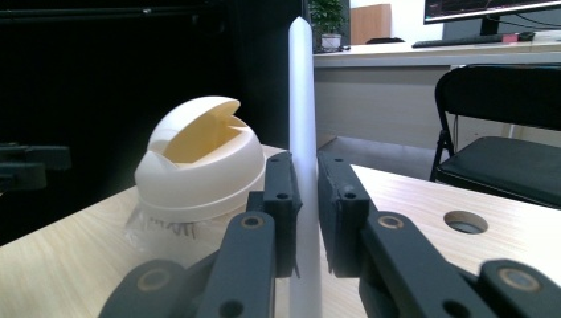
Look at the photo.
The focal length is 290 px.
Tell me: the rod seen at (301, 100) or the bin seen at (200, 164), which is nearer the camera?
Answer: It's the rod.
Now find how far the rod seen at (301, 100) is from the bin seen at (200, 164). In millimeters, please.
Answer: Just about 159mm.
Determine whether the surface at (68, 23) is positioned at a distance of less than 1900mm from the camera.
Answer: Yes
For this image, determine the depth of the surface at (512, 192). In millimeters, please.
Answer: I'd say 802mm.
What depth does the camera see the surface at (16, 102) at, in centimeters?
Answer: Its depth is about 96.5cm.
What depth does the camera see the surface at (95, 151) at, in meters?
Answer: 1.177m from the camera.
